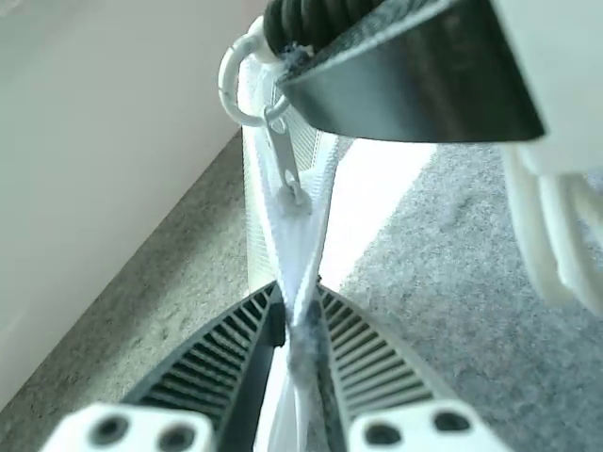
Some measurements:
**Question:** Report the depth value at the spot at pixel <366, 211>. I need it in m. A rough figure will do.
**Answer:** About 0.33 metres.

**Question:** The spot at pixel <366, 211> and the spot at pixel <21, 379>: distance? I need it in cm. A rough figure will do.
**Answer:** roughly 38 centimetres

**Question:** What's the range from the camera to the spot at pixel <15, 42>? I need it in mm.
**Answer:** Maybe 363 millimetres.

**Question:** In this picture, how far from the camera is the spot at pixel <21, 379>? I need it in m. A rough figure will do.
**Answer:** It's 0.43 metres away.

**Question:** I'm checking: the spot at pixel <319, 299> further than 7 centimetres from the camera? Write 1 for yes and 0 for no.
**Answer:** 1

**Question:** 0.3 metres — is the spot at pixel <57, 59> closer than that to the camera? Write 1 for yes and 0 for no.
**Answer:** 0

